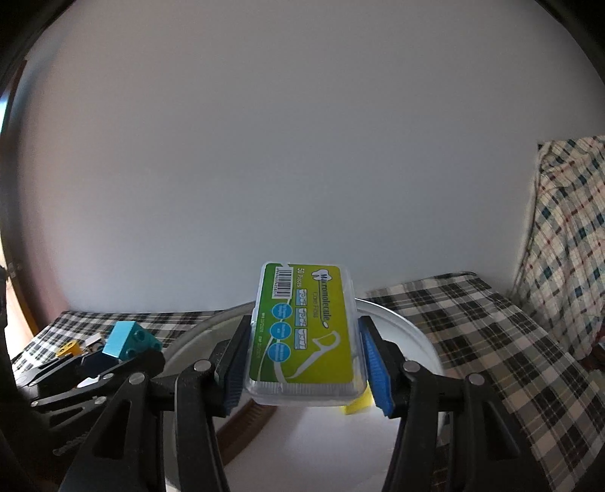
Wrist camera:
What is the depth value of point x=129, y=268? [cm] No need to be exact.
Somewhere near 39cm.
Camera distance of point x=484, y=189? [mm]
Estimated at 334mm.
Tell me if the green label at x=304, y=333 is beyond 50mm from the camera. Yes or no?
Yes.
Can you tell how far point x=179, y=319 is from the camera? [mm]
387mm from the camera.
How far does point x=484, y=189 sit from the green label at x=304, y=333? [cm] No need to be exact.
About 45cm apart.
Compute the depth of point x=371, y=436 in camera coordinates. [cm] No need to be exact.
Somewhere near 15cm.
